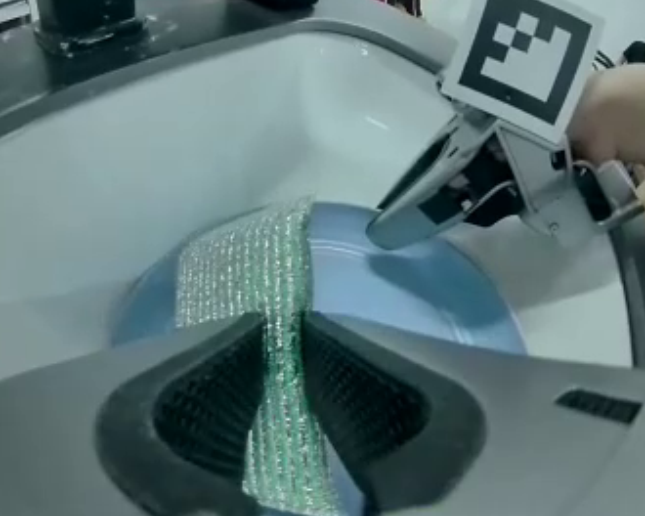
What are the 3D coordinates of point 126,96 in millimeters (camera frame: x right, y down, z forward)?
(-96, -75, 109)

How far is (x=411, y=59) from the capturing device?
228mm

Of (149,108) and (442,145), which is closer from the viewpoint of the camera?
(149,108)

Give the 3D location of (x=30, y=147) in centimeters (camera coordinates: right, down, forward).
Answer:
(-12.2, -3.8, 8.2)

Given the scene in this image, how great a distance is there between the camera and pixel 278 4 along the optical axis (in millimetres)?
179

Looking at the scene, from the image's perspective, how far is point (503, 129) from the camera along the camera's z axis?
0.404ft

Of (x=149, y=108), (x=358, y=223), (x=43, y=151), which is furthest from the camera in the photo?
(x=358, y=223)

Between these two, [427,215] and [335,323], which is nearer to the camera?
[335,323]

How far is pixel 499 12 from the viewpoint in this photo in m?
0.10

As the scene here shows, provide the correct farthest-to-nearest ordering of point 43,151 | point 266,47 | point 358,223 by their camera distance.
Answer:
1. point 358,223
2. point 266,47
3. point 43,151

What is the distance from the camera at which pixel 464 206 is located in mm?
176

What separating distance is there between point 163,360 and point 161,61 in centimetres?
13.8

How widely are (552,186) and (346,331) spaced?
0.424 ft

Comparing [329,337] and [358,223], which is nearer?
[329,337]

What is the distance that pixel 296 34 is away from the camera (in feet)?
0.63

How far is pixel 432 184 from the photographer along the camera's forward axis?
172 millimetres

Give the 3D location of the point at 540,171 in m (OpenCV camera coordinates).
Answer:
(0.111, -0.037, 0.130)

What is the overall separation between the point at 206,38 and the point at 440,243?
22.3 cm

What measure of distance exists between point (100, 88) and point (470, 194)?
0.21m

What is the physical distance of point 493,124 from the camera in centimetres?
12.4

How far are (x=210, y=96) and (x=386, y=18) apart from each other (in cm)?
25.2

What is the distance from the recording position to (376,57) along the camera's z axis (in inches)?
9.18

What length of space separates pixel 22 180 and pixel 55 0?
3.36 inches
